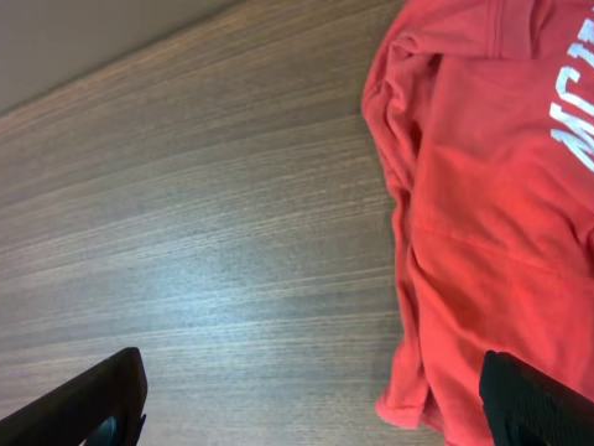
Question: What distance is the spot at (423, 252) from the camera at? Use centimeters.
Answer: 21.1 centimeters

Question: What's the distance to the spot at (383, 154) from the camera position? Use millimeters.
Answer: 242 millimeters

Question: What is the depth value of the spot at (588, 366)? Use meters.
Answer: 0.184 meters

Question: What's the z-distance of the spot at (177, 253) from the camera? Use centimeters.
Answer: 30.8 centimeters

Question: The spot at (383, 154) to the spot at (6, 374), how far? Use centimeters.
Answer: 38.7 centimeters

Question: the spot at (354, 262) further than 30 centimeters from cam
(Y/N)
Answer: N

